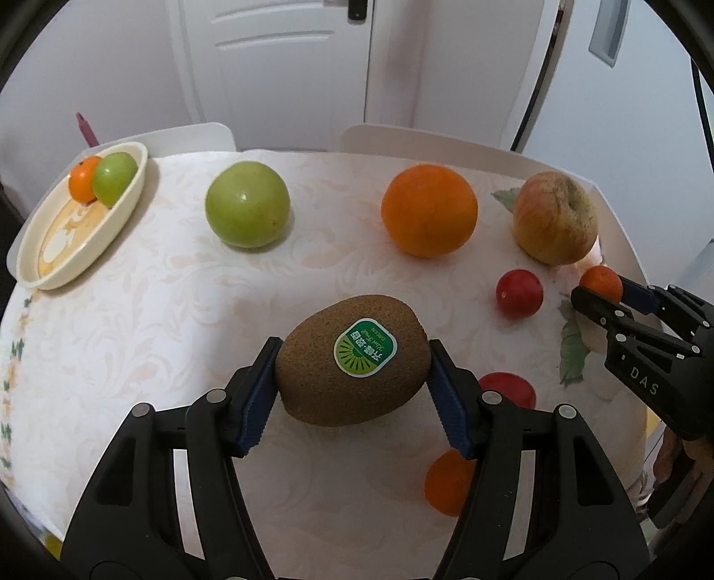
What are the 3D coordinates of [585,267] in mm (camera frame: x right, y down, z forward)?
(203, -5, 179)

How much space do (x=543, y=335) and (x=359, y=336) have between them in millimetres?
137

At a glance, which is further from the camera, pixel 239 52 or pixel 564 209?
pixel 239 52

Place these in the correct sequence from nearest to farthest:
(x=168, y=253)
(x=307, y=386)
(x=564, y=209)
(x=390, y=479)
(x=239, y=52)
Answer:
(x=307, y=386)
(x=390, y=479)
(x=564, y=209)
(x=168, y=253)
(x=239, y=52)

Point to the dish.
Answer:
[67, 258]

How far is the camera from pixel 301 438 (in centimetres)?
11.1

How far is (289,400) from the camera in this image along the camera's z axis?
8.6 centimetres

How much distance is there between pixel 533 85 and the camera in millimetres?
194

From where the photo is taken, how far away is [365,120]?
100.5 cm

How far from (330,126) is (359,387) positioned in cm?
116.7

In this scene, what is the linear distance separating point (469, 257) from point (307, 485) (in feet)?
0.553

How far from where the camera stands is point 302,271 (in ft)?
0.538

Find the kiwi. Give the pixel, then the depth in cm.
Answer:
(352, 357), 8.2 cm

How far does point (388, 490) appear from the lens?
9.8 centimetres

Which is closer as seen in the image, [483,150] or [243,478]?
[243,478]

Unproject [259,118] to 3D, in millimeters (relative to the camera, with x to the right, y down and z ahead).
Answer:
(-415, -673, 1013)

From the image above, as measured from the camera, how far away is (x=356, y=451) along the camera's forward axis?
0.358ft

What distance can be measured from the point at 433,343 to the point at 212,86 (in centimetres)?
128.7

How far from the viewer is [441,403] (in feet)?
0.280

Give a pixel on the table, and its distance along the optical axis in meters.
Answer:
(178,290), 0.150 meters
